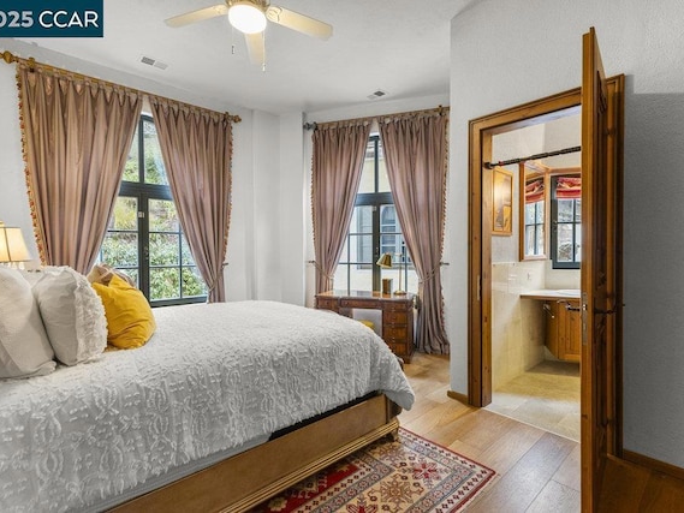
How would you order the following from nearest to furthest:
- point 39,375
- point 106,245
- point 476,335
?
point 39,375, point 476,335, point 106,245

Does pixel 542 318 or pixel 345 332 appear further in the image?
pixel 542 318

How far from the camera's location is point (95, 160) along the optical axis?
3.54 metres

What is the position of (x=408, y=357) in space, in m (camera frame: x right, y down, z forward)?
(0.70, 1.07, 4.04)

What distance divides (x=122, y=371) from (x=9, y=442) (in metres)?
0.37

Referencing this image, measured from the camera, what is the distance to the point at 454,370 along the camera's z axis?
3048mm

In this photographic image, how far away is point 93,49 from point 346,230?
10.1ft

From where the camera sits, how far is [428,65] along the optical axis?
3.70 m

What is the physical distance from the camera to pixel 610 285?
208 cm

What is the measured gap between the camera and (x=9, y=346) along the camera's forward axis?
1.28 metres

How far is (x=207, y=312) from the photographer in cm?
248

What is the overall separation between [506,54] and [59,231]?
389 cm

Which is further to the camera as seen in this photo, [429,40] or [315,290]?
[315,290]

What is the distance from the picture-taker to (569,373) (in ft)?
12.1

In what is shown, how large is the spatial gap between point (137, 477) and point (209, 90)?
401 centimetres

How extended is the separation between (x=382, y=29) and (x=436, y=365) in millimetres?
3177

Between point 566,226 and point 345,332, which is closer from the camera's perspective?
point 345,332

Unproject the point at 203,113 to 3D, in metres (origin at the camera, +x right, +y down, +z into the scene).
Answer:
(-1.59, -1.64, 4.34)

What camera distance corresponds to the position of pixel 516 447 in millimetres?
2305

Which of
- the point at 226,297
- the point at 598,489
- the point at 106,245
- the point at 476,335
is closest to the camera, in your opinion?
the point at 598,489

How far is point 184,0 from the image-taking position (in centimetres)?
267

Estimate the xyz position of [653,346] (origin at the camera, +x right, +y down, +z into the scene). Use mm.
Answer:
(1660, 481, 2042)

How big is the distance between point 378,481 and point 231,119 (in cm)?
413
